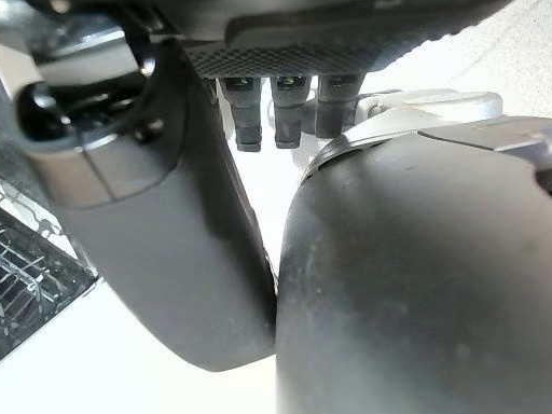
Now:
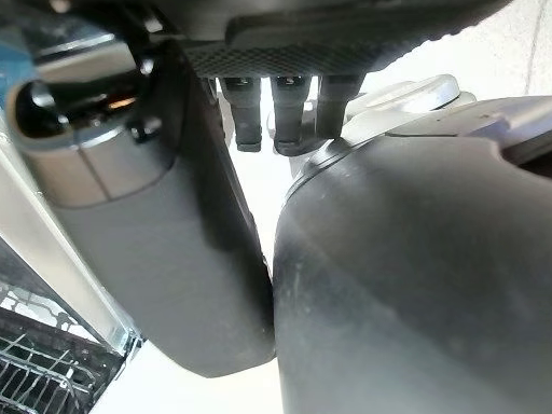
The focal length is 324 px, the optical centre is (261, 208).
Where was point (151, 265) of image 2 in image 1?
moved
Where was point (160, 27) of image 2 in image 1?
on the gripper
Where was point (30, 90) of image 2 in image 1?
on the gripper
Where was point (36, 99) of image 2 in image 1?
on the gripper
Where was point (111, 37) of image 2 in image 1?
moved
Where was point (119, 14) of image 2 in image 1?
on the gripper
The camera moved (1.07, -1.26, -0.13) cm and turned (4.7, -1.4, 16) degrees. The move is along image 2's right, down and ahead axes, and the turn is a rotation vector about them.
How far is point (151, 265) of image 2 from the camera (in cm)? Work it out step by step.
Same point in image 1: it moved, so can't triangulate
Depth ≈ 6.9 cm
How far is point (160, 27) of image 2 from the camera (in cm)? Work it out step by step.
Same point in image 1: it moves with the camera, so can't triangulate
Depth ≈ 5.1 cm
